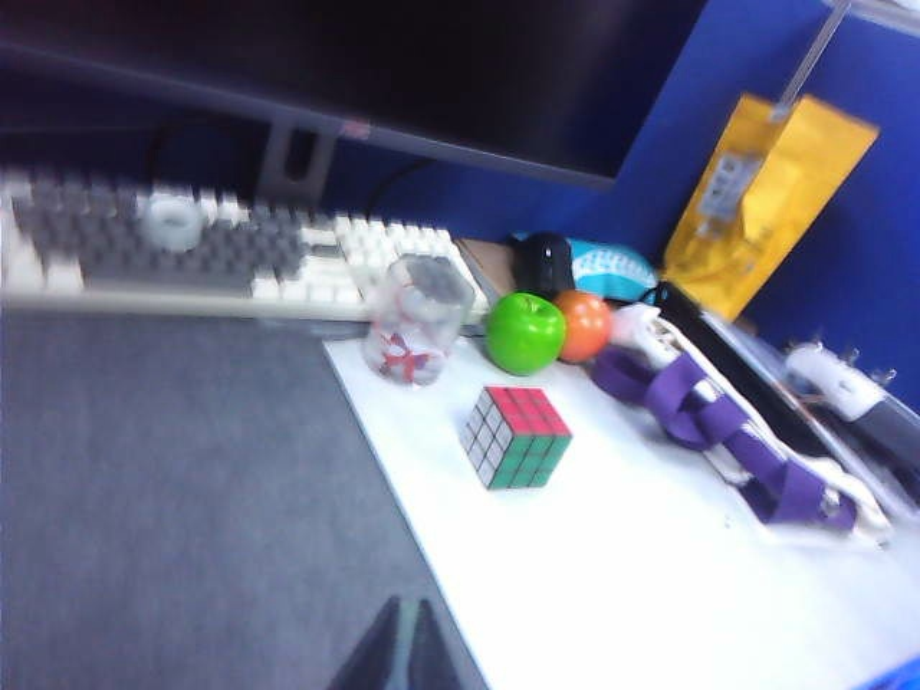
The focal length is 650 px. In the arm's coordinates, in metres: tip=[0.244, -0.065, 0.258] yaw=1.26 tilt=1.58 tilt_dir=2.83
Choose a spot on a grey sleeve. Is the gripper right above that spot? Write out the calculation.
Grey sleeve: pixel (160, 503)
Where the gripper would land: below the picture
Error right in the picture: about -0.106 m
Error up in the picture: about 0.210 m
Picture right, in the arm's axes = (cos(yaw), sin(yaw)) = (cos(1.26), sin(1.26)) = (0.306, 0.952)
Picture up, in the arm's axes = (-sin(yaw), cos(yaw)) = (-0.952, 0.306)
Move = error right * picture right + error up * picture up = -0.106 * (0.306, 0.952) + 0.210 * (-0.952, 0.306) = (-0.232, -0.037) m
Goal = tip + move = (0.244, -0.065) + (-0.232, -0.037) = (0.012, -0.102) m
Distance to move = sqrt((-0.232)^2 + (-0.037)^2) = 0.235 m
Lined up (within 0.02 m)? 0.235 >= 0.02, so no
